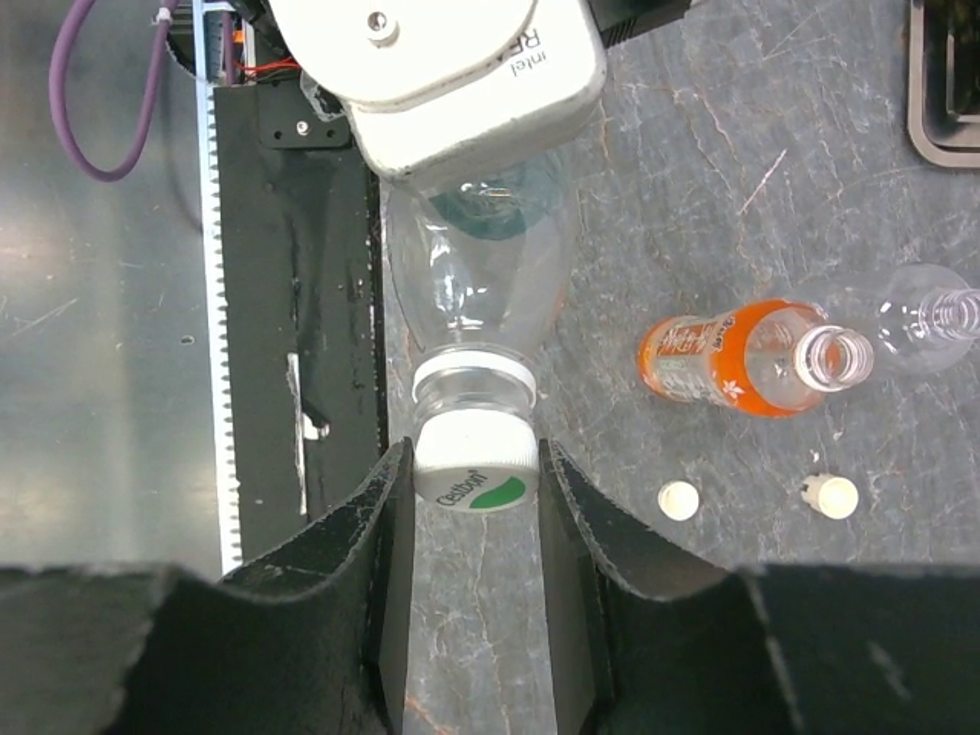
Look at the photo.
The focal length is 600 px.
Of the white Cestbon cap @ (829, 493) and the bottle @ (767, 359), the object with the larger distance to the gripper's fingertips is the white Cestbon cap.
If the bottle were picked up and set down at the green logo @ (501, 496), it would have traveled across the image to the left.
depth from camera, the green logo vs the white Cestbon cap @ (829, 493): closer
